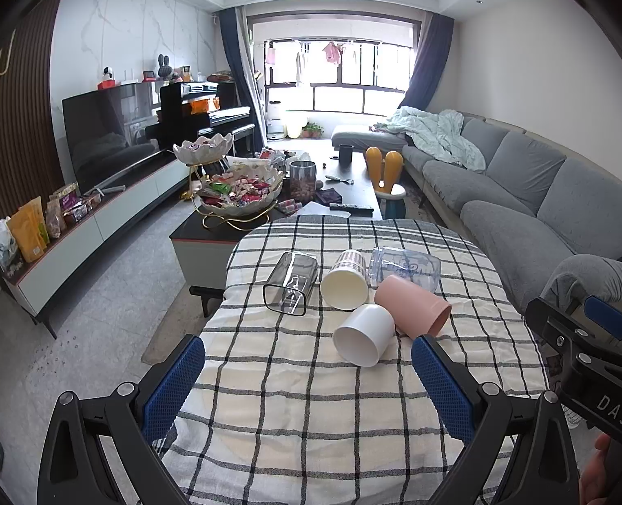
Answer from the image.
Question: closer to camera: point (189, 365) or point (260, 392)?
Answer: point (189, 365)

Question: Would you say point (238, 413) or point (328, 234) is farther from the camera?
Answer: point (328, 234)

Question: Which of these two is further from the camera: point (332, 390), point (308, 78)?
Answer: point (308, 78)

Question: Has point (499, 259) got more than 44 cm of space between it and the camera? Return a boolean.
Answer: true

